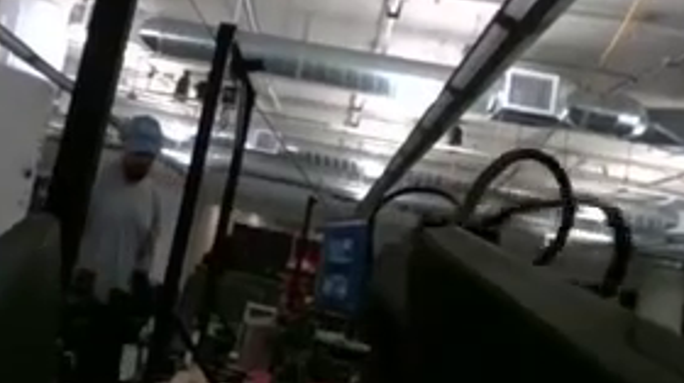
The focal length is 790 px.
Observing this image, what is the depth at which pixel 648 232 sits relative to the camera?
6.198m

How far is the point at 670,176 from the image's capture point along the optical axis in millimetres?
6163

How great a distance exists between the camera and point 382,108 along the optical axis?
5.748 meters

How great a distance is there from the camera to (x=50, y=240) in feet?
0.312

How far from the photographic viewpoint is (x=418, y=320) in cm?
10.5

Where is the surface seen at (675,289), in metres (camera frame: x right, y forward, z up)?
(2.215, 6.155, -0.643)

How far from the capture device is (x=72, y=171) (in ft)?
2.467

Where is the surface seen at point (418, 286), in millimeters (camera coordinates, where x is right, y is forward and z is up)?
(9, 104, -12)

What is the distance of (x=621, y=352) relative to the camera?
0.075 meters

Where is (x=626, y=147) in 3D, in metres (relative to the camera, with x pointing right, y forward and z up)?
(1.925, 6.089, 0.330)

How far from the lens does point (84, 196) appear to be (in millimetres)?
766

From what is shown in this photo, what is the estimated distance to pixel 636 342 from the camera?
78mm
